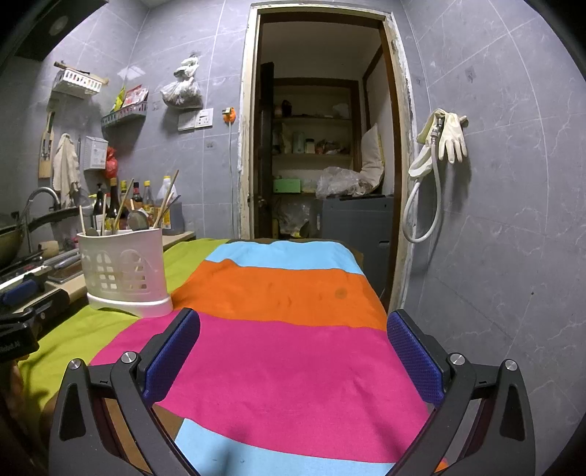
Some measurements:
From the open doorway at 319,147 to the hose at 434,152 it is 153.3cm.
Of the hose at 434,152 and the open doorway at 319,147, the more remote from the camera is the open doorway.
The range from the camera to the holder at 123,273 is 26.0cm.
The z-distance from the camera to point 344,410 is 14.4cm.
Looking at point 431,237 and point 175,401, what sits nearer the lens is point 175,401.
Along the camera's viewing axis, point 140,216 is 29.3cm out.
